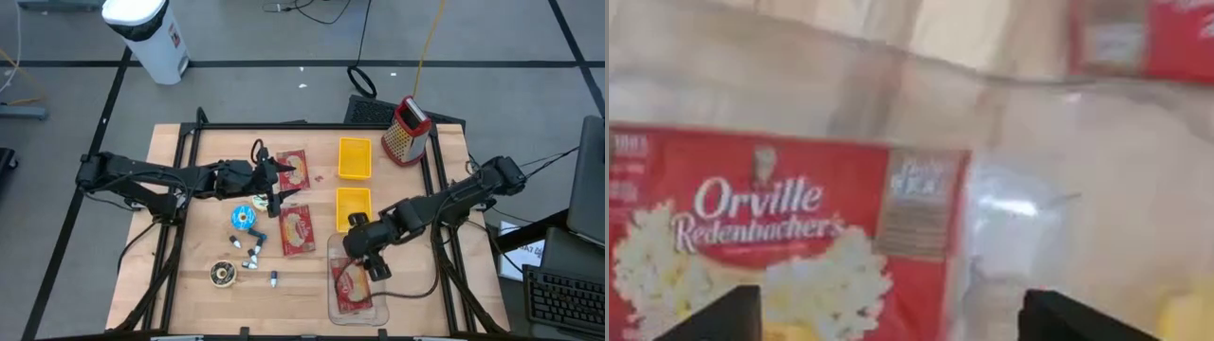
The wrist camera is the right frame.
Q: lateral delta fingertips to the red popcorn packet at (761,266)
A: 4 centimetres to the left
Q: The red popcorn packet at (761,266): how far in front of the fingers, along the direction the hand points?
A: 12 centimetres
